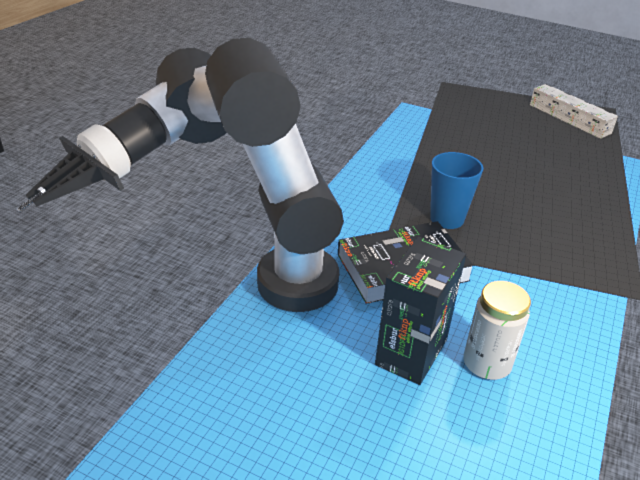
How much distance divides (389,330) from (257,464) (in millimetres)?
221

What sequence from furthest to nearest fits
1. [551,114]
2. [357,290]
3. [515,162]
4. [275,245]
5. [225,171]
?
1. [225,171]
2. [551,114]
3. [515,162]
4. [357,290]
5. [275,245]

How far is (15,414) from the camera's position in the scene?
1496mm

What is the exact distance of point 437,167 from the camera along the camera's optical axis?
1.084 m

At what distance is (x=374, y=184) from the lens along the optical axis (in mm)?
1198

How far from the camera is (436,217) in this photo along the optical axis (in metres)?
1.093

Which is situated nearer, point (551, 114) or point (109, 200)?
point (551, 114)

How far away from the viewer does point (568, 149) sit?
4.354 ft

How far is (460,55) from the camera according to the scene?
329.5cm

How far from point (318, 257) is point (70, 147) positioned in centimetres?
35.1

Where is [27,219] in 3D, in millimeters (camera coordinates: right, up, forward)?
(-928, 65, 2079)

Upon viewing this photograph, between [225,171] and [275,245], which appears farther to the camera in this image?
[225,171]

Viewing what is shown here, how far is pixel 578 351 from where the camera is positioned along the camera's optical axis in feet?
2.915

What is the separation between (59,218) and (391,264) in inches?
57.65

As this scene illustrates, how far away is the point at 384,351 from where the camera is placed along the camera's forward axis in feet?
2.724

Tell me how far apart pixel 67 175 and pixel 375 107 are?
2154 mm

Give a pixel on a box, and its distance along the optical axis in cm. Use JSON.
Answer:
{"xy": [418, 309], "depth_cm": 76.2}

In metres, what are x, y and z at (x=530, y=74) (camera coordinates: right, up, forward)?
(1.009, 0.793, 3.141)
